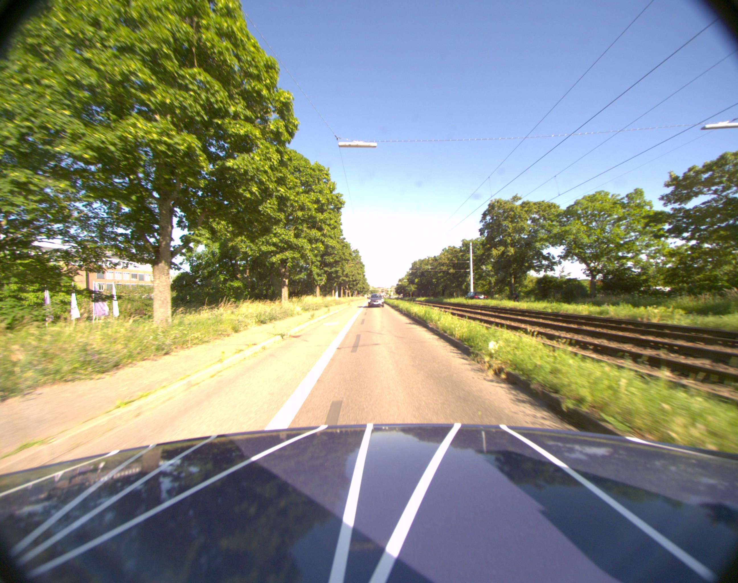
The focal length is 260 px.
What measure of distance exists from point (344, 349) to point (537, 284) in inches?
1519

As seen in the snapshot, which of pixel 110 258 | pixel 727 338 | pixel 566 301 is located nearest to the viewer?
pixel 727 338

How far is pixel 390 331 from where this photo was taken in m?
10.8

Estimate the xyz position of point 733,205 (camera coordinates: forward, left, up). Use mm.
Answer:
(16557, -23184, 5703)

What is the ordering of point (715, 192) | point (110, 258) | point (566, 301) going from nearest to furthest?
1. point (110, 258)
2. point (715, 192)
3. point (566, 301)

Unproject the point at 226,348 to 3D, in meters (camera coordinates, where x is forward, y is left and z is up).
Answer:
(7.83, 4.36, -1.61)

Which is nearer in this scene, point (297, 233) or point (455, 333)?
point (455, 333)

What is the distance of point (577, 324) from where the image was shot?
11075 millimetres

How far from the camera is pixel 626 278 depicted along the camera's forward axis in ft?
84.3

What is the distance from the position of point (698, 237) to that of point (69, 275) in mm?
37905

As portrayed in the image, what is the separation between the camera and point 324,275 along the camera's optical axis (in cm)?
3105

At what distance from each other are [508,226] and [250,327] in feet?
96.9

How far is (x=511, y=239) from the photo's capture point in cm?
2974

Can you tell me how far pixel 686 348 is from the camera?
20.3 feet

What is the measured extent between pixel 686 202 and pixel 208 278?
128 ft

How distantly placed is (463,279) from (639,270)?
26.8 meters

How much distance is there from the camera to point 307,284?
140ft

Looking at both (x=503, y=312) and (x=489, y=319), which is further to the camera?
(x=503, y=312)

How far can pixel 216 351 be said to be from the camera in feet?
24.2

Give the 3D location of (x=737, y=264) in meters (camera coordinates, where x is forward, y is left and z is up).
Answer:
(20.67, -29.30, 2.40)

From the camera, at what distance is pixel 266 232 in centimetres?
1034

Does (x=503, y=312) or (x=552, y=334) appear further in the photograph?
(x=503, y=312)

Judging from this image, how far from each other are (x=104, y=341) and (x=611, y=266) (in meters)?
36.6
